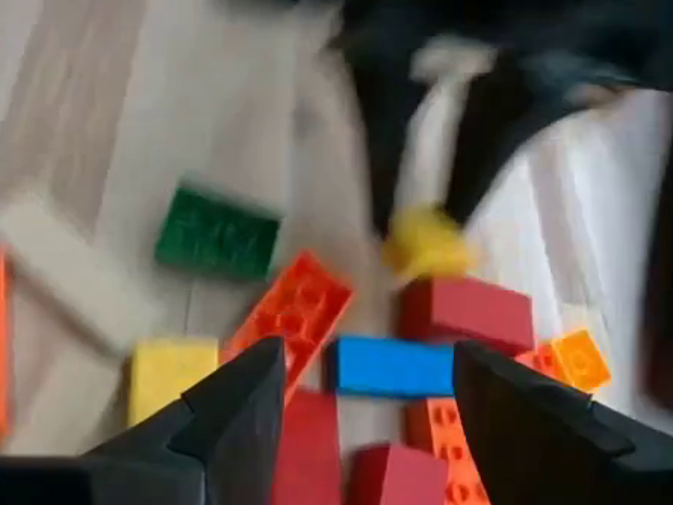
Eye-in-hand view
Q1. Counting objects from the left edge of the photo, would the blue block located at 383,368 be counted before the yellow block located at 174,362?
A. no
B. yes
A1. A

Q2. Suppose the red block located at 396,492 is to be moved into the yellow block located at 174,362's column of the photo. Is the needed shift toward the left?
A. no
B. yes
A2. B

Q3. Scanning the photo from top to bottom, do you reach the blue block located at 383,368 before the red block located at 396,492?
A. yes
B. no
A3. A

